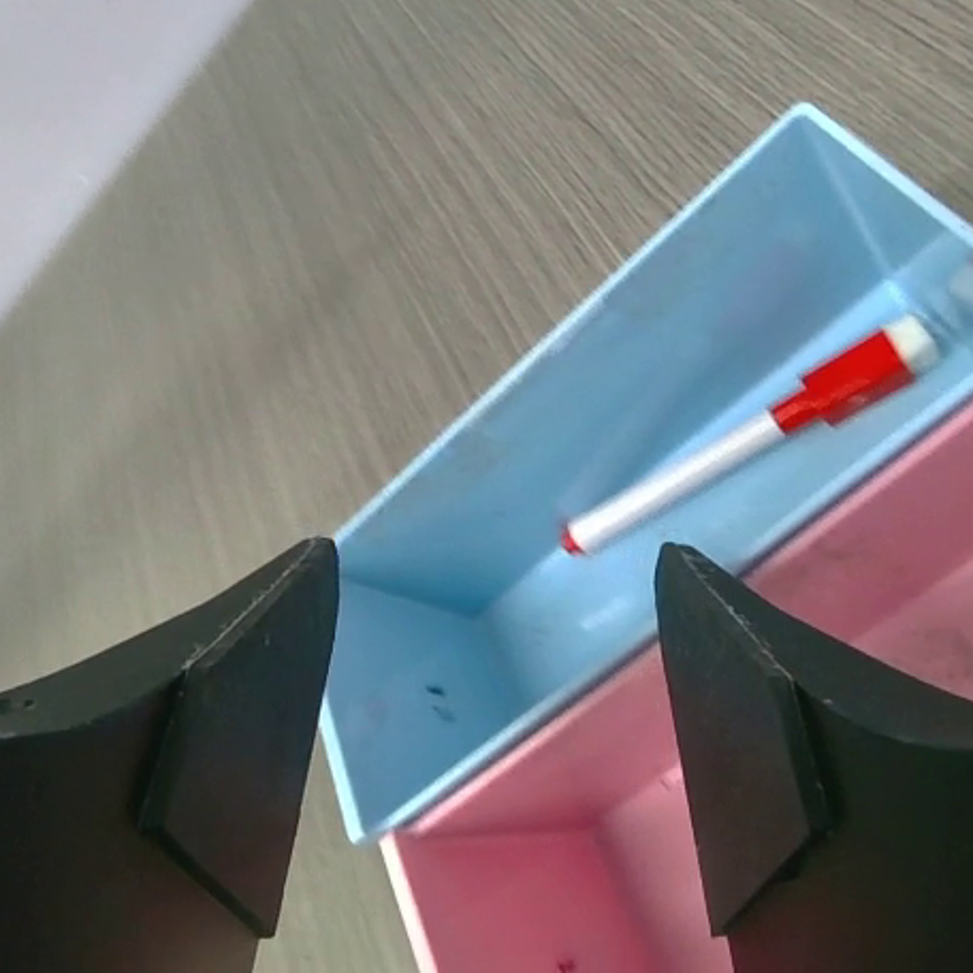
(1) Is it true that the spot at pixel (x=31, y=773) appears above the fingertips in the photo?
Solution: no
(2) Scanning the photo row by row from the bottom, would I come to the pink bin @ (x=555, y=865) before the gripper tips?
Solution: yes
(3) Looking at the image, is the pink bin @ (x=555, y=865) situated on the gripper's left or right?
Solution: right
